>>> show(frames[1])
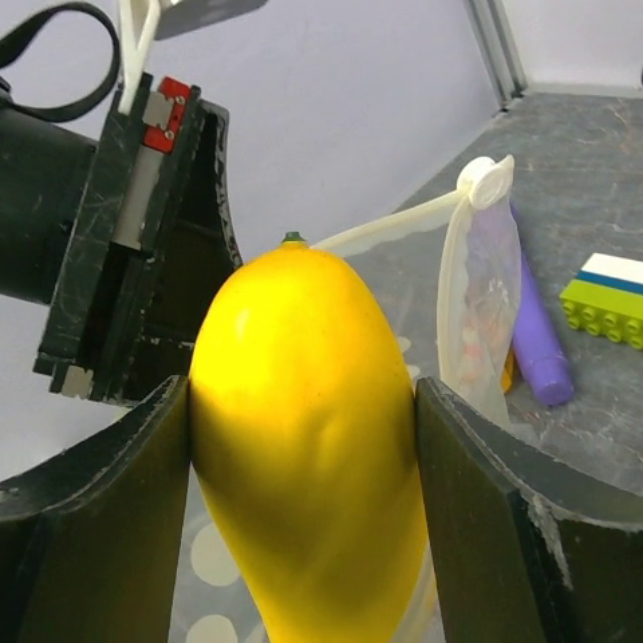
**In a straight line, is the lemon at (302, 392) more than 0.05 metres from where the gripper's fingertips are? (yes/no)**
No.

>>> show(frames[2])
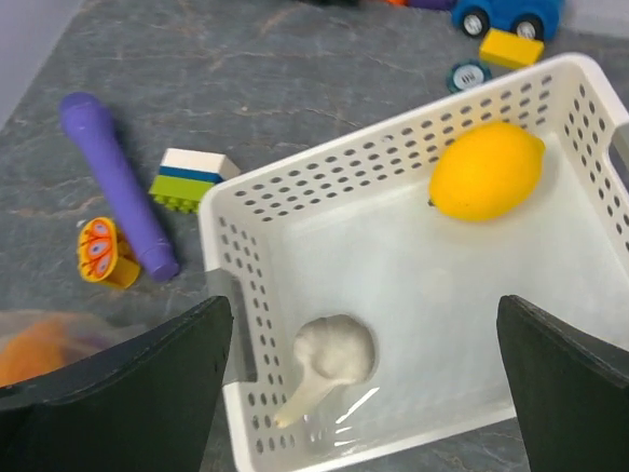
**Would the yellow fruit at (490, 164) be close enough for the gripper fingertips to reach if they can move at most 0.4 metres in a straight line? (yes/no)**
Yes.

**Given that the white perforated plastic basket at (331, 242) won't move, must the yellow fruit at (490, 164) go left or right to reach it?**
Left.

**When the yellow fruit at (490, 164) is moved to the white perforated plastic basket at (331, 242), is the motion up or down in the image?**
Down.

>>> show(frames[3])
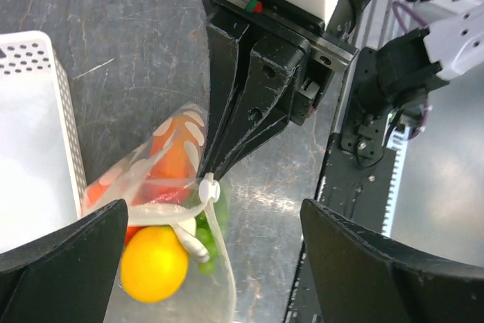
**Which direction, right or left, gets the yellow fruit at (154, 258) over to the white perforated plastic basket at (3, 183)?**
Left.

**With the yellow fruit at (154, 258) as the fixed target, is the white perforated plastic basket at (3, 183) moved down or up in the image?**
Down.

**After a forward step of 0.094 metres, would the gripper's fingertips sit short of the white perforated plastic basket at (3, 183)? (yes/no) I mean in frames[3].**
Yes.

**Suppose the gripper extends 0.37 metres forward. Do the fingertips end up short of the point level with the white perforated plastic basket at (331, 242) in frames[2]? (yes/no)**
No.

